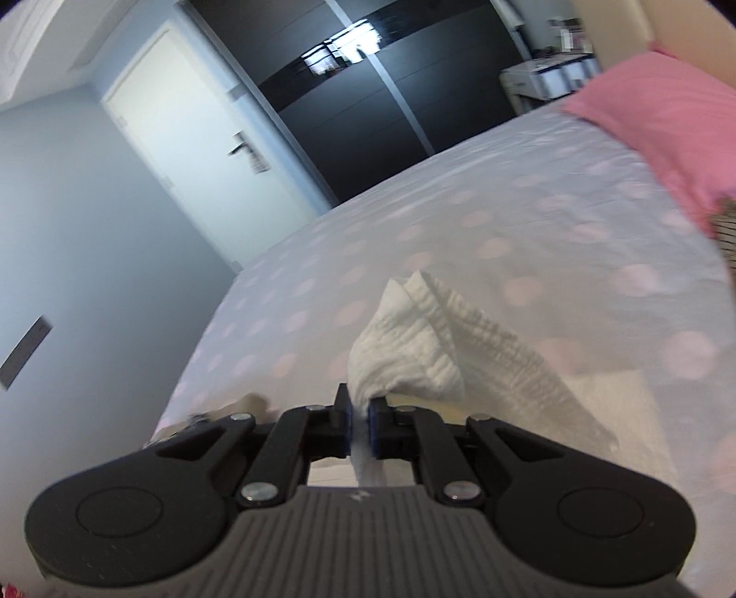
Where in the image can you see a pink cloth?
[666, 123]

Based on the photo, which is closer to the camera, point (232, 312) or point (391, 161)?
point (232, 312)

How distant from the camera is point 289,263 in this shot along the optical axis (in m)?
1.14

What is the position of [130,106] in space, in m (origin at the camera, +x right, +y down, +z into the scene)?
(-1.519, -1.317, 1.544)

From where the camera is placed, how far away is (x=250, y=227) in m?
2.11

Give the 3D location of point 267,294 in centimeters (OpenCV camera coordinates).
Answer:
(-30.3, -4.4, 105.0)

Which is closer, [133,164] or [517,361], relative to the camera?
[517,361]

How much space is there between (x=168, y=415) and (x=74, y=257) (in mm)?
1069

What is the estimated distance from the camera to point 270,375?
2.331 feet

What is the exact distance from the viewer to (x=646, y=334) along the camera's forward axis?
307 mm

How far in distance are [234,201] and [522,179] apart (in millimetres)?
1809

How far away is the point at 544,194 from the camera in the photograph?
2.030 feet

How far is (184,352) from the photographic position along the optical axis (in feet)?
5.60

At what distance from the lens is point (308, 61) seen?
5.089ft

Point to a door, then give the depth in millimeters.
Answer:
[198,152], 1790 millimeters

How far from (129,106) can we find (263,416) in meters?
2.26

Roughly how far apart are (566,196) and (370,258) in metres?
0.48

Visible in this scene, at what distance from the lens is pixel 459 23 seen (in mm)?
1354

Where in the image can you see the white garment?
(414,354)
